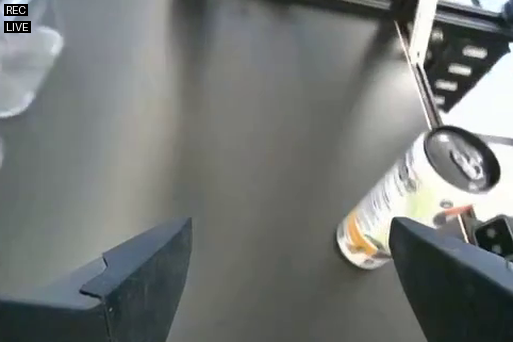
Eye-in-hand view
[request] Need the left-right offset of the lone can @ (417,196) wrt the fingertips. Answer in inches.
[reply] right 3.8
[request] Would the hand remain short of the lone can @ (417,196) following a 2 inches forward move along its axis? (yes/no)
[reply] yes
